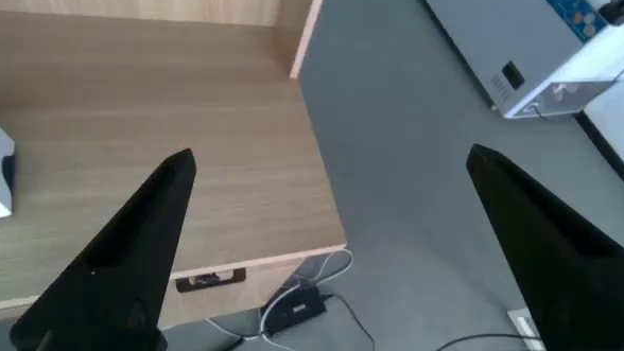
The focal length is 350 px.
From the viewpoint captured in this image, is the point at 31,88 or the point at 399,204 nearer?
the point at 31,88

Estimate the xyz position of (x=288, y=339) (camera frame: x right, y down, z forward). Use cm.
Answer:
(-7.8, 53.0, 110.1)

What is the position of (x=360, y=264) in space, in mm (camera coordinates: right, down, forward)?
(179, 333, 1294)

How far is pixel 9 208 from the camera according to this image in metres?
0.40

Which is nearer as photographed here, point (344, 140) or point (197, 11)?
point (197, 11)

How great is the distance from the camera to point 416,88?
1.84 metres

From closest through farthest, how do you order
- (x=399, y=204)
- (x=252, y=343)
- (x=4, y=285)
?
(x=4, y=285) → (x=252, y=343) → (x=399, y=204)

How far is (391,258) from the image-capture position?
4.417ft

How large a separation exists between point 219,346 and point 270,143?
762 mm

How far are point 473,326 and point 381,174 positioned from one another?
0.69 meters

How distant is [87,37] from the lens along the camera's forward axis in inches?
22.18

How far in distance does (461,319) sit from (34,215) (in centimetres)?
138.1

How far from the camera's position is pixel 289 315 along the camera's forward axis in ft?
3.64

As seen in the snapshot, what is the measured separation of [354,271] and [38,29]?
112.2 cm

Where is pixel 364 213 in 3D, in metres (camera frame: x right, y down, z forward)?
(0.211, 0.153, 1.399)

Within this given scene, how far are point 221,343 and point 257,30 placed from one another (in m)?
0.90

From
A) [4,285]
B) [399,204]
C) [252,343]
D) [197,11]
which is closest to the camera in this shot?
[4,285]

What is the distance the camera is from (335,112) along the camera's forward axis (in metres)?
1.61

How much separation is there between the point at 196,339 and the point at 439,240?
1.01 metres

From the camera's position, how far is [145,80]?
56.1 centimetres

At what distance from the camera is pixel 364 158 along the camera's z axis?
153.1 centimetres

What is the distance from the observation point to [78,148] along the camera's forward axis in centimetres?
47.0

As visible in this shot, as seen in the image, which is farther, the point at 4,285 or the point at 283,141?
the point at 283,141
